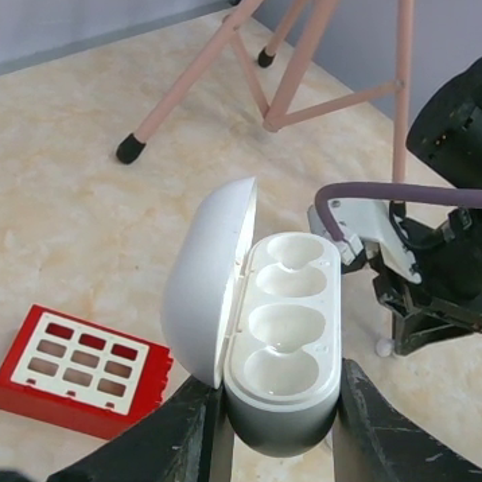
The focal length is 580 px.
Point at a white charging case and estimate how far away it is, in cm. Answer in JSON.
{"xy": [252, 298], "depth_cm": 13.0}
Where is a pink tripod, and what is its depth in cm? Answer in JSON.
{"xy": [276, 112], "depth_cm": 61.6}
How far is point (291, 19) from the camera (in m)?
0.666
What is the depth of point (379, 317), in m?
0.551
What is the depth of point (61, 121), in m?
0.550
